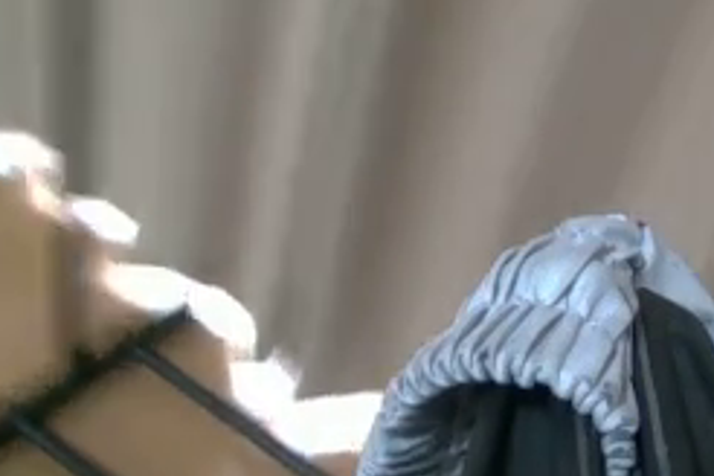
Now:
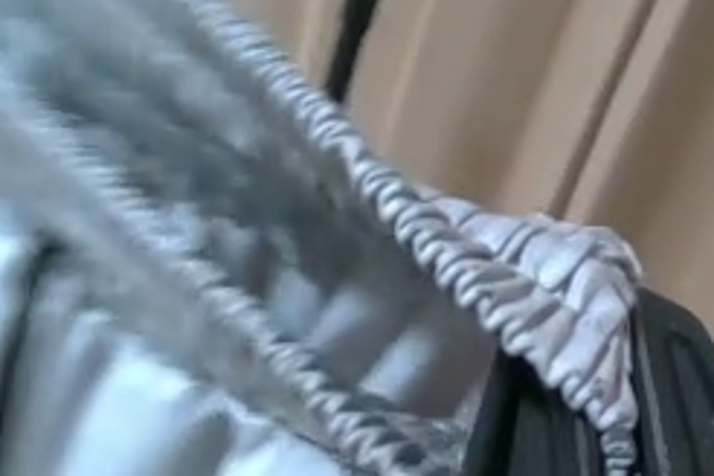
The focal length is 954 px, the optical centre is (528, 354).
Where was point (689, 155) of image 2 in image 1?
out of view
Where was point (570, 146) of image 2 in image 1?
out of view
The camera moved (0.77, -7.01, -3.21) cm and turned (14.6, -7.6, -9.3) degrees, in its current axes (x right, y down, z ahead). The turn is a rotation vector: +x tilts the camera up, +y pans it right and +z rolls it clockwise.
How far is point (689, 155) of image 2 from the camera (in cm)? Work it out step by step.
In image 1: out of view, so can't triangulate
Estimated depth ~ 69.9 cm
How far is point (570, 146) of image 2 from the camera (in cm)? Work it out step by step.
In image 1: out of view, so can't triangulate
Estimated depth ~ 75.1 cm
